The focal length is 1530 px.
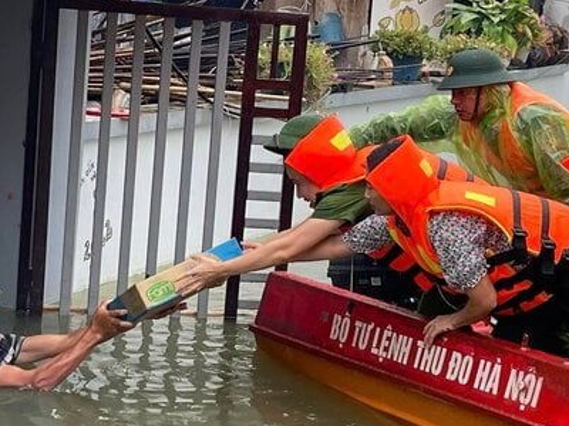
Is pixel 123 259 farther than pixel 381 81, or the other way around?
pixel 381 81

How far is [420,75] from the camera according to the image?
51.8ft

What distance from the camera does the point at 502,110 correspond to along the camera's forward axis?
8.44 meters

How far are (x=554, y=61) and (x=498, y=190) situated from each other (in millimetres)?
11646

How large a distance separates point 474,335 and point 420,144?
204 cm

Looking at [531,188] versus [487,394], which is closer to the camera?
[487,394]

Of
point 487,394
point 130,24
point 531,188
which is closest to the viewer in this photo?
point 487,394

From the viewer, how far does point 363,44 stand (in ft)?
52.4

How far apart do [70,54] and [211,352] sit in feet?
7.03

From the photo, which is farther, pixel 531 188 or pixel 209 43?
pixel 209 43

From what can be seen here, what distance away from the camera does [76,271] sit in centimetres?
1063

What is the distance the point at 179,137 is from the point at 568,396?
5625 mm

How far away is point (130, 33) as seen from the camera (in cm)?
1273

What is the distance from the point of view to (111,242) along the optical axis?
11021 millimetres

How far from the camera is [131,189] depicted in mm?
9671

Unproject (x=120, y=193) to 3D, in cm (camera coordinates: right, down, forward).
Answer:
(-119, -14, 1109)

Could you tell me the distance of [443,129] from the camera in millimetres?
9038

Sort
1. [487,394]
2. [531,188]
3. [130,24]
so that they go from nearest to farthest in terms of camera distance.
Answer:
[487,394]
[531,188]
[130,24]

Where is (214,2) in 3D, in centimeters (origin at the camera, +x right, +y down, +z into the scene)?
(-77, -230, 1674)

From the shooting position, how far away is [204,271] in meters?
7.72

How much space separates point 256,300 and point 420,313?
9.45ft

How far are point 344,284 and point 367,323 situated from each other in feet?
3.36

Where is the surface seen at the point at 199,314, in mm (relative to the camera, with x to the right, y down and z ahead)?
(-557, 669, 10076)
